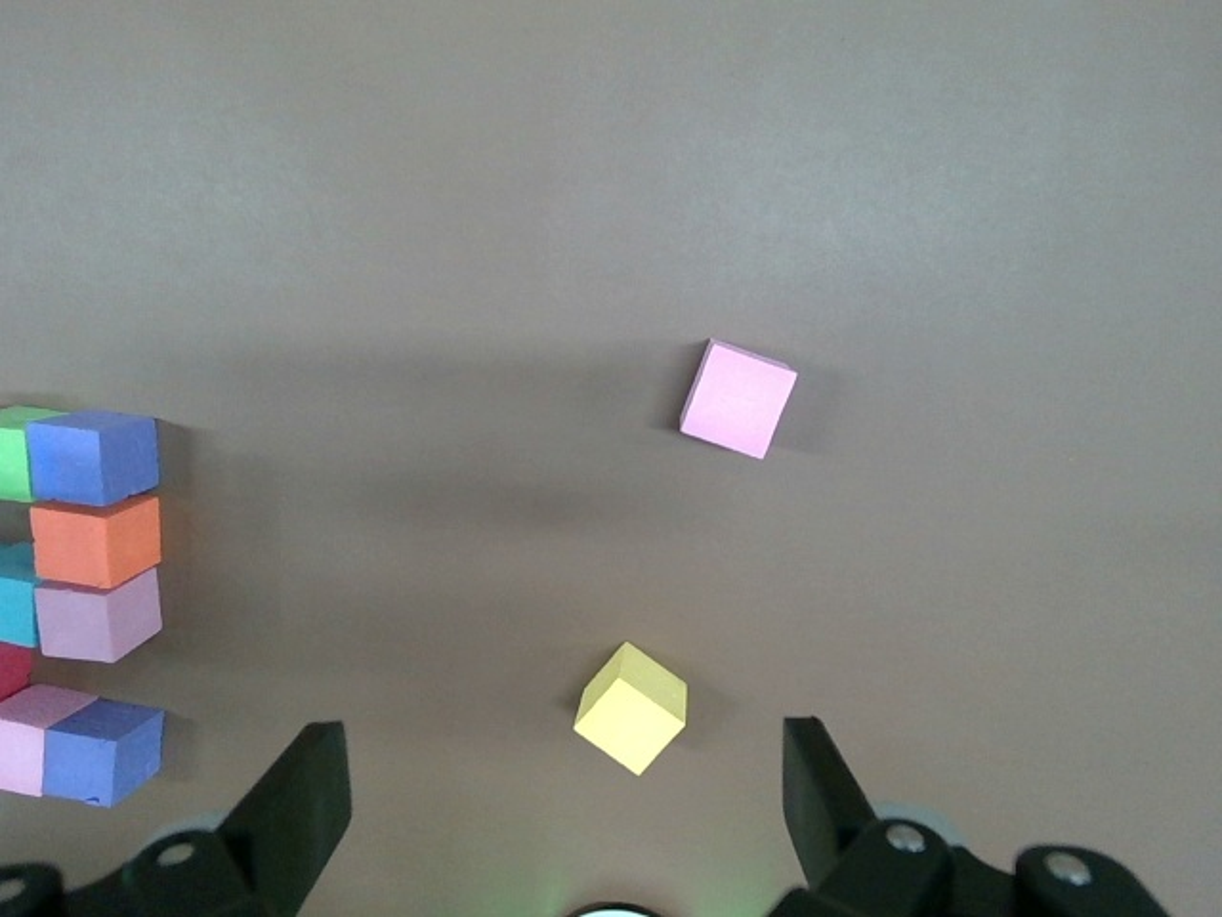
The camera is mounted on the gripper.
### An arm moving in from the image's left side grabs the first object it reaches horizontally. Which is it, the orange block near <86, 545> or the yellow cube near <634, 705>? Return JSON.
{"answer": "the orange block"}

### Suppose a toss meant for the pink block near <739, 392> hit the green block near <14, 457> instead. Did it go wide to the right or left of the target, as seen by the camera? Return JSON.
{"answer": "left"}

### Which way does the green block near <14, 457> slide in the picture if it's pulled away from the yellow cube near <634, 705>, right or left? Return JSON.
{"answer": "left"}

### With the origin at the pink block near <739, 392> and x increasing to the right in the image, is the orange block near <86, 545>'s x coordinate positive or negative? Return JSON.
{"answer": "negative"}

